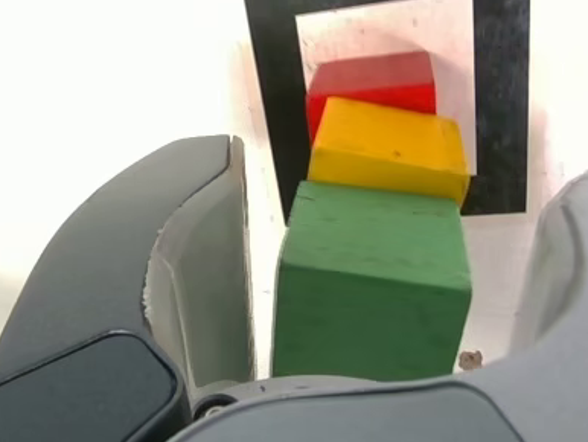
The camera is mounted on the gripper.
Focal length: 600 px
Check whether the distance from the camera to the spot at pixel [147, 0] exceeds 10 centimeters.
Yes

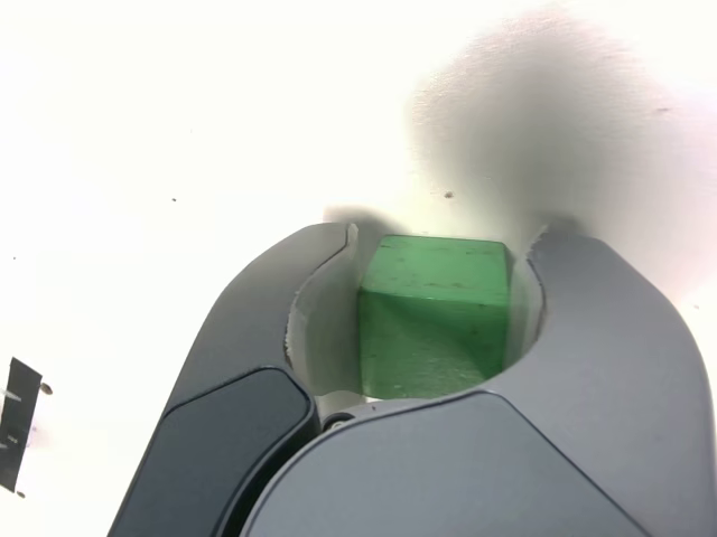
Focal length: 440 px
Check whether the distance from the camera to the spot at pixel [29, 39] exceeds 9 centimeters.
Yes

